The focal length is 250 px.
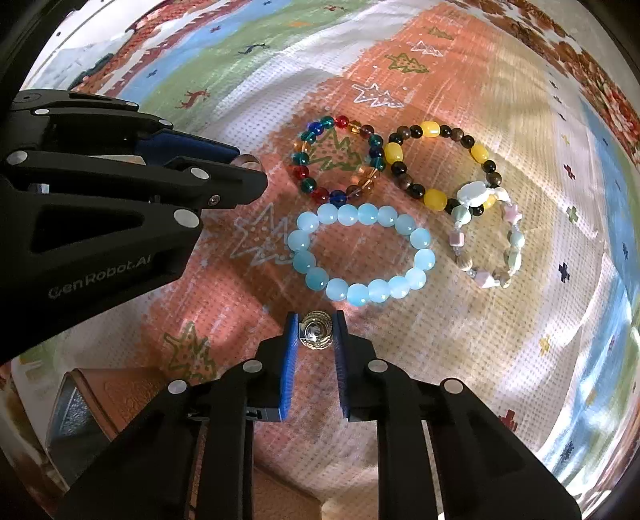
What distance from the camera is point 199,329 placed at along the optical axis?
124 mm

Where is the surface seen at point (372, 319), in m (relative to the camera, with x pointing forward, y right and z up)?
(0.121, 0.027, -0.029)

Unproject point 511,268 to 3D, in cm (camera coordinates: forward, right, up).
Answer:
(11.8, 11.9, -0.4)

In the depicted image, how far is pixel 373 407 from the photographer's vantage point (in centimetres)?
6.5

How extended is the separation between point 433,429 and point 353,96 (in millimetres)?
204

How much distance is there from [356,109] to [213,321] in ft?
0.555

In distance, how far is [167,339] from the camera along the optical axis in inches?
4.85

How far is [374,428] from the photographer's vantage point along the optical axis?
0.107 metres

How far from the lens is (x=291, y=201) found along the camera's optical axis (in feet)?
0.452

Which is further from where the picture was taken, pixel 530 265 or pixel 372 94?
pixel 372 94

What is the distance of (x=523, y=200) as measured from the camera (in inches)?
5.07

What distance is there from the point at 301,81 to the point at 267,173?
0.096 meters

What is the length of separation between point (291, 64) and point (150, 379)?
10.53 inches

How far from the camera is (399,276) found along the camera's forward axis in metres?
0.123

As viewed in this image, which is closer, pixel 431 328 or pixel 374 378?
pixel 374 378

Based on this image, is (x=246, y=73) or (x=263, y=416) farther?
(x=246, y=73)

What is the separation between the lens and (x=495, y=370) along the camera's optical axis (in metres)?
0.109

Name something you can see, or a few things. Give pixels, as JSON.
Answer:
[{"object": "gold ring", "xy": [316, 331]}, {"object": "pale blue bracelet", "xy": [361, 253]}]
